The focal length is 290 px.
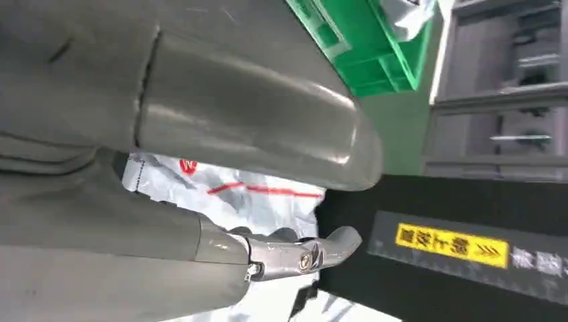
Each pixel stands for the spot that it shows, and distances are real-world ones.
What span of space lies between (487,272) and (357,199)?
139mm

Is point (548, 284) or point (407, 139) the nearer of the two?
point (548, 284)

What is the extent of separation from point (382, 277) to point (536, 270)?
0.389 feet

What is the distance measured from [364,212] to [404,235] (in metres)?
0.051

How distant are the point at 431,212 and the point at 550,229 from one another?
0.084 meters

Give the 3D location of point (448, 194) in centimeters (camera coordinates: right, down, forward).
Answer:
(15.3, 3.0, 27.0)

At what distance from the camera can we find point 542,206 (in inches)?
8.72

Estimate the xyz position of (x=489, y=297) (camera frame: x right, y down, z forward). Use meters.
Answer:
(0.158, 0.104, 0.221)

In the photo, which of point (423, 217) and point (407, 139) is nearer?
point (423, 217)

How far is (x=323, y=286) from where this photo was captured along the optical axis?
1.047ft

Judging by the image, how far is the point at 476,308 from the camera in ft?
0.733

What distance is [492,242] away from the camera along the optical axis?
0.233 meters

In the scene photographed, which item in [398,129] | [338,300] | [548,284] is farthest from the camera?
[398,129]

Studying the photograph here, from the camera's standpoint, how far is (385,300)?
27.0cm

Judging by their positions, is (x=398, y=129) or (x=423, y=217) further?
(x=398, y=129)

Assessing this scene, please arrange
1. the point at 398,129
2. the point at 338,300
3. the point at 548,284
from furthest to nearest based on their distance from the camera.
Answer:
1. the point at 398,129
2. the point at 338,300
3. the point at 548,284

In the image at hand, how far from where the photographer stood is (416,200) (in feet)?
0.943

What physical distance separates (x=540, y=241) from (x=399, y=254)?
10.7cm

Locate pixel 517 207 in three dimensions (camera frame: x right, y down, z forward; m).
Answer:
(0.188, 0.036, 0.231)

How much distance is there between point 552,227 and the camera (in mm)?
214

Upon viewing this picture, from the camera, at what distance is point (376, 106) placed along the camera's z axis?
49.8cm

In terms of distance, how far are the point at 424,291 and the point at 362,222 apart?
90 mm

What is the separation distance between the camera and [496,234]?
234mm
